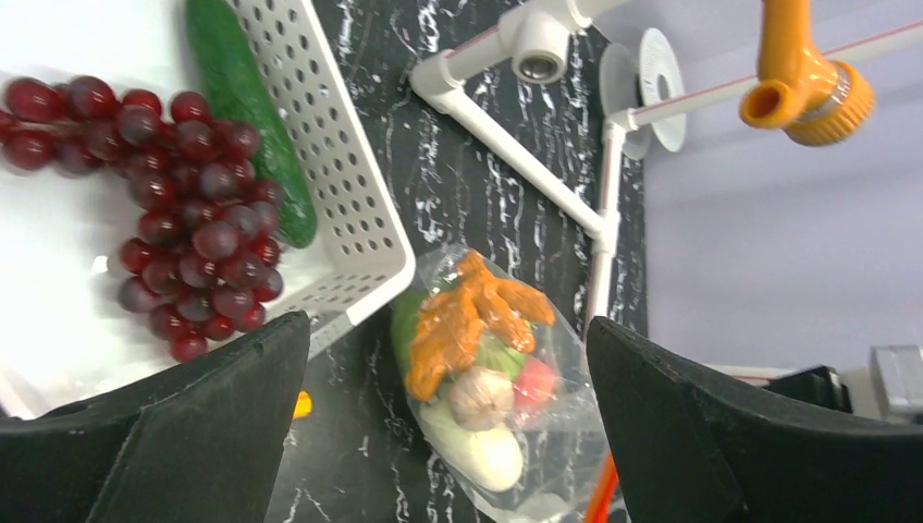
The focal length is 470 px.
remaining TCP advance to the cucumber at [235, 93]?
18 cm in the pointing direction.

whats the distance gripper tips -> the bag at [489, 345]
My estimate: 22 cm.

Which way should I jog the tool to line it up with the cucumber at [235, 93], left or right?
Left, that's it.

